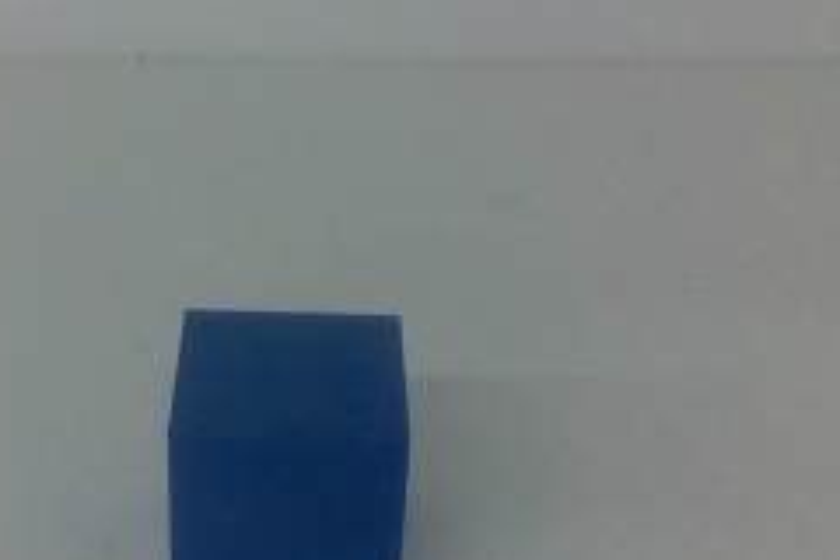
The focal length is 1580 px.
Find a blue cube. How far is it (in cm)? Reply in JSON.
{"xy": [292, 376], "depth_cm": 34.1}
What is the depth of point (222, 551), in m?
0.344
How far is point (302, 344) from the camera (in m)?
0.352
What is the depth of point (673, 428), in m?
0.415
